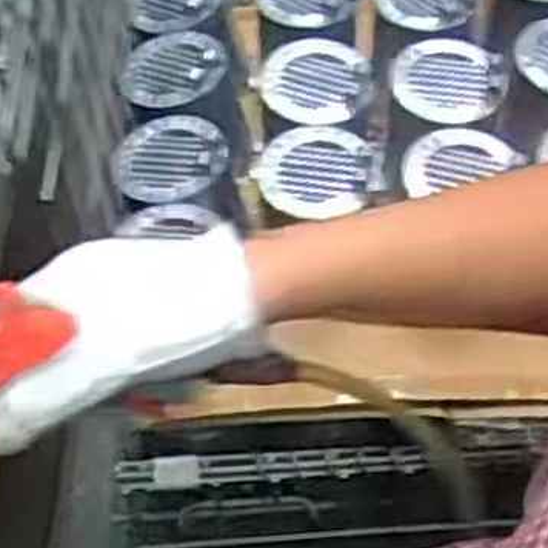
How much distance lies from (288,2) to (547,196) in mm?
454

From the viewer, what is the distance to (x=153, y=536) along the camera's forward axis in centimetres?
91.2

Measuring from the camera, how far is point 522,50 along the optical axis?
826 mm

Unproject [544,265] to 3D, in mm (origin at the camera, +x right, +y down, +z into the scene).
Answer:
(118, -4, 476)

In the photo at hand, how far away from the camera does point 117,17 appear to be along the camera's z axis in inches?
37.99

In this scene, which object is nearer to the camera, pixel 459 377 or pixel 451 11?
pixel 459 377

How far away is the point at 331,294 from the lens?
466mm

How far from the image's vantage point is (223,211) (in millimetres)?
797

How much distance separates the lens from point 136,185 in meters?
0.809

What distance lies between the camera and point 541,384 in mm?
772

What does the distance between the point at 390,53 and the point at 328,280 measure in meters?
0.424

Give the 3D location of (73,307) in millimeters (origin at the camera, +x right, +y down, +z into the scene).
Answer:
(-82, 13, 441)

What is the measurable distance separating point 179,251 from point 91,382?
0.072 metres

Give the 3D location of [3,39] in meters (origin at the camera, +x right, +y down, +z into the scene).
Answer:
(-0.138, -0.120, 0.547)

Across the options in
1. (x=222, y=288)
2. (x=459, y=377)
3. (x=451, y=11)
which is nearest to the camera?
(x=222, y=288)

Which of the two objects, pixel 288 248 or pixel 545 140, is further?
pixel 545 140

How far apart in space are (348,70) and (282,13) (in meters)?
0.082

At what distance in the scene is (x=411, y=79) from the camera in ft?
2.696

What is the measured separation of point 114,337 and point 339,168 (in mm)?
377

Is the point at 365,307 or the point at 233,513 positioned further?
the point at 233,513

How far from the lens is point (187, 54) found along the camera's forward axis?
0.869 meters

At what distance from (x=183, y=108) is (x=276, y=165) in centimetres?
9.8

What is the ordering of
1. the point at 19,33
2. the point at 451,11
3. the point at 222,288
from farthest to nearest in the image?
the point at 451,11, the point at 19,33, the point at 222,288
